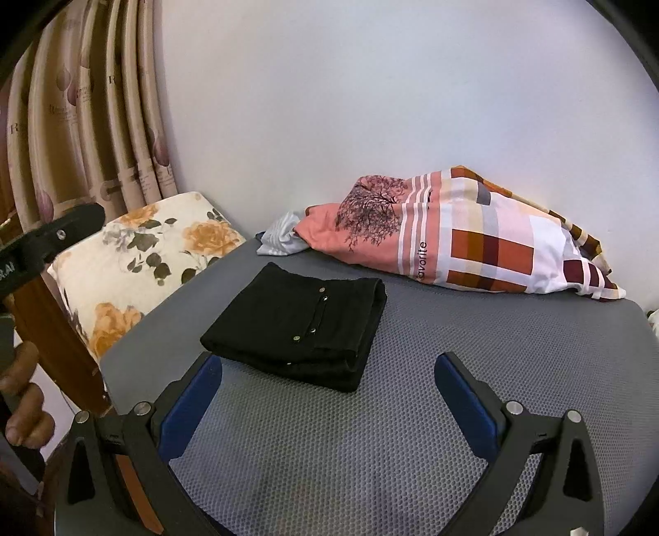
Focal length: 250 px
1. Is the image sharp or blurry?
Sharp
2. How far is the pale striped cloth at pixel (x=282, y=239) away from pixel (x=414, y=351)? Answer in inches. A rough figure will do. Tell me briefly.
Just about 16 inches.
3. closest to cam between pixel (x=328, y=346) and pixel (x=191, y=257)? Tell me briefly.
Pixel (x=328, y=346) is the nearer one.
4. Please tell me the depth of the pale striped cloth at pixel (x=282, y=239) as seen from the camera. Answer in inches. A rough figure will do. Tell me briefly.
Roughly 24 inches from the viewpoint.
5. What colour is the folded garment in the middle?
The folded garment is black.
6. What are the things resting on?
A grey, textured padded surface
